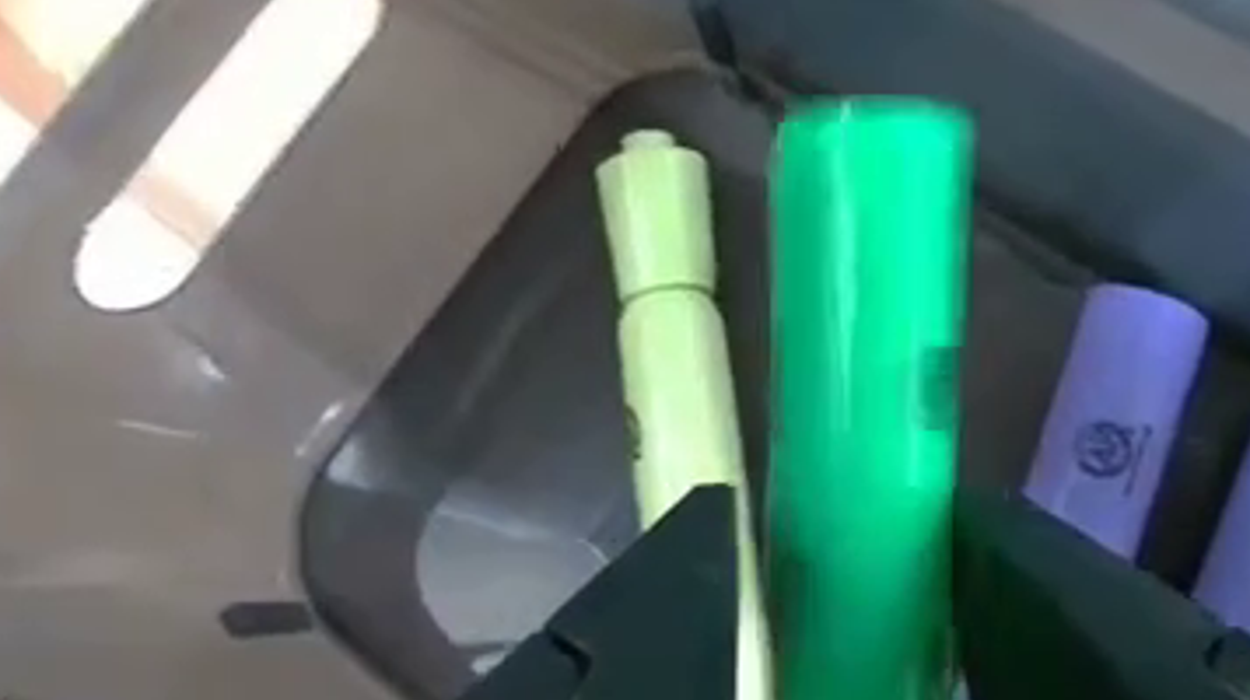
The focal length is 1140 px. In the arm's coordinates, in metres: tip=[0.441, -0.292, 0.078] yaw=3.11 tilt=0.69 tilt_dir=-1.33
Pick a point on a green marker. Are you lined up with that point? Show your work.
Green marker: at (859, 544)
Going straight down, the gripper lands at: (860, 527)
Gap right in the picture ≈ 0.001 m
Gap up in the picture ≈ -0.003 m
Picture right, in the arm's axes = (cos(yaw), sin(yaw)) = (cos(3.11), sin(3.11)) = (-1.000, 0.032)
Picture up, in the arm's axes = (-sin(yaw), cos(yaw)) = (-0.032, -1.000)
Move = gap right × picture right + gap up × picture up = 0.001 × (-1.000, 0.032) + (-0.003) × (-0.032, -1.000) = (-0.001, 0.003) m
New position = tip + move = (0.441, -0.292) + (-0.001, 0.003) = (0.440, -0.289) m
Distance to move = √((-0.001)² + 0.003²) = 0.003 m
Lined up (within 0.02 m)? 0.003 < 0.02, so yes
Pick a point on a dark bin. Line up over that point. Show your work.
Dark bin: at (134, 460)
Going straight down, the gripper lands at: (860, 527)
Gap right in the picture ≈ -0.143 m
Gap up in the picture ≈ 0.025 m
Picture right, in the arm's axes = (cos(yaw), sin(yaw)) = (cos(3.11), sin(3.11)) = (-1.000, 0.032)
Picture up, in the arm's axes = (-sin(yaw), cos(yaw)) = (-0.032, -1.000)
Move = gap right × picture right + gap up × picture up = -0.143 × (-1.000, 0.032) + 0.025 × (-0.032, -1.000) = (0.142, -0.030) m
New position = tip + move = (0.441, -0.292) + (0.142, -0.030) = (0.583, -0.322) m
Distance to move = √(0.142² + (-0.030)²) = 0.145 m
Lined up before the move (within 0.02 m)? 0.145 ≥ 0.02, so no
